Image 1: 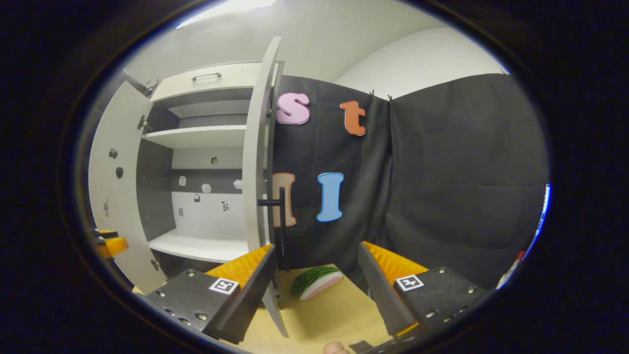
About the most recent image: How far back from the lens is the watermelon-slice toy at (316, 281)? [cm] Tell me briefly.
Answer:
About 59.2 cm.
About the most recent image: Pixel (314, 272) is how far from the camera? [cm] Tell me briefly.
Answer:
Looks like 65.8 cm.
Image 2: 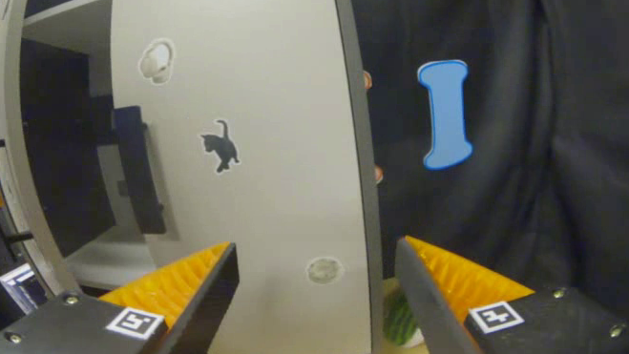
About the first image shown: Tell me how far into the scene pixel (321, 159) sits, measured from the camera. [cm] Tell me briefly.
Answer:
70.5 cm, roughly.
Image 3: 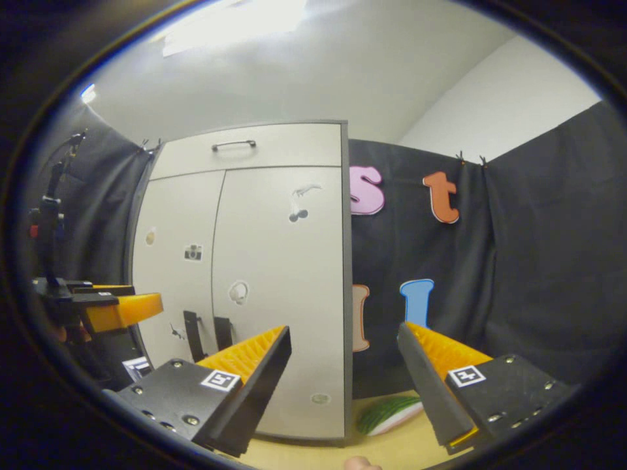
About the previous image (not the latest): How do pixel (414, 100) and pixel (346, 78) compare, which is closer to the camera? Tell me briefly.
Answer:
Pixel (346, 78) is closest.
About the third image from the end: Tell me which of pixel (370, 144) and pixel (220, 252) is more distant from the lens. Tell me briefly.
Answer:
I think pixel (370, 144).
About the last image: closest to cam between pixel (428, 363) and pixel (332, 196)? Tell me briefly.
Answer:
Pixel (428, 363) is in front.
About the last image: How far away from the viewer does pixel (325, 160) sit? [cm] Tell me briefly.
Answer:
Maybe 41.8 cm.
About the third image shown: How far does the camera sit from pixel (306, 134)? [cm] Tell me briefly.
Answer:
Roughly 44.9 cm.
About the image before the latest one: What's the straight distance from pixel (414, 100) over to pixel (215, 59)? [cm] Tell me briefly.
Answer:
About 48.9 cm.
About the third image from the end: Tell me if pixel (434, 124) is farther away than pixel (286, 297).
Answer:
yes
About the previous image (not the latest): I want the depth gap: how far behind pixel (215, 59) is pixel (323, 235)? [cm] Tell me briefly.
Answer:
Around 5.8 cm, I think.
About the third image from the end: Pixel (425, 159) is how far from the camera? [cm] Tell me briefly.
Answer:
63.2 cm.
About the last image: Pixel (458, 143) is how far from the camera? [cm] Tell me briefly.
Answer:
Roughly 106.4 cm.
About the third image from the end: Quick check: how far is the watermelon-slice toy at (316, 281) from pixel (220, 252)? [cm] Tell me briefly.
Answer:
Roughly 45.2 cm.
